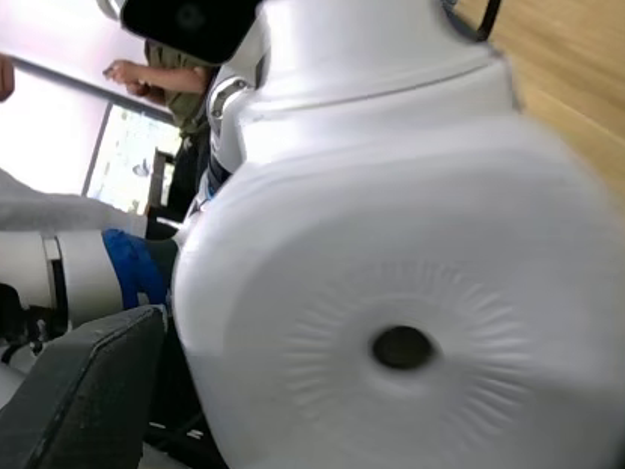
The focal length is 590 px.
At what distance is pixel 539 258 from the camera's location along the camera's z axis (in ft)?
0.237

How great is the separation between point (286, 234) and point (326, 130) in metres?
0.015

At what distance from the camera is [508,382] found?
78mm

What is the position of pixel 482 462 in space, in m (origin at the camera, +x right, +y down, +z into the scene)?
(0.025, 0.033, 0.084)

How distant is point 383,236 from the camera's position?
7.3 centimetres

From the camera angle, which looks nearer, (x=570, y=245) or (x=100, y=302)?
(x=570, y=245)

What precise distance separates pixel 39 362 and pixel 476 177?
0.195 ft

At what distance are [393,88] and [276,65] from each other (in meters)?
0.018

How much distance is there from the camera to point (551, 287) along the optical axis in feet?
0.241

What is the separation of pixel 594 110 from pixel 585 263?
424mm

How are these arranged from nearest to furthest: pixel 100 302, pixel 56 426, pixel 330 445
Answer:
1. pixel 56 426
2. pixel 330 445
3. pixel 100 302

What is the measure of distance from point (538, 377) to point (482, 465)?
1.7cm

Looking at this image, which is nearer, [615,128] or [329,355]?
[329,355]

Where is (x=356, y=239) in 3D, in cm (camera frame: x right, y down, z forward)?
(0.5, 0.1, 7.3)

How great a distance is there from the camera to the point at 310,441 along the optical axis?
0.087 m

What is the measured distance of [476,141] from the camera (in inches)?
2.83

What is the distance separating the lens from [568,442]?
8.0cm

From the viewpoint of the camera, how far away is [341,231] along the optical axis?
73mm

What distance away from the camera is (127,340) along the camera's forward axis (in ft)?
0.273

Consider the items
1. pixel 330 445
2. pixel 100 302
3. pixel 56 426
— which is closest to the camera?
pixel 56 426

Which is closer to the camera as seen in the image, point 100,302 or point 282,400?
point 282,400

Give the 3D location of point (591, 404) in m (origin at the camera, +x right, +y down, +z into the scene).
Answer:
(0.037, 0.023, 0.077)

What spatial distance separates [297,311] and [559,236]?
35 millimetres
